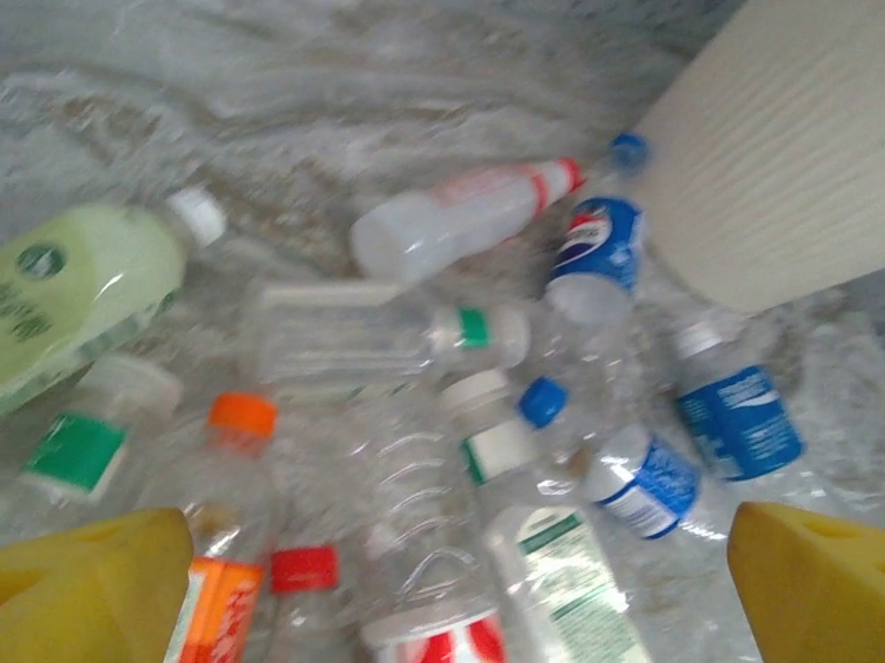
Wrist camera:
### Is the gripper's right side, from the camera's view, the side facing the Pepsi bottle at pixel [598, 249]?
yes

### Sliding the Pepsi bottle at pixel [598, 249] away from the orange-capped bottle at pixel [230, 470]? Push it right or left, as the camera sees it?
right

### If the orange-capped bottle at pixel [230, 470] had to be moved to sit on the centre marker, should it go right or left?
right

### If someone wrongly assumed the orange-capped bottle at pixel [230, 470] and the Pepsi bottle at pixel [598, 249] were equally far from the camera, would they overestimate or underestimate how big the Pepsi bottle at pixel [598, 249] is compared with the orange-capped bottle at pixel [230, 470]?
underestimate

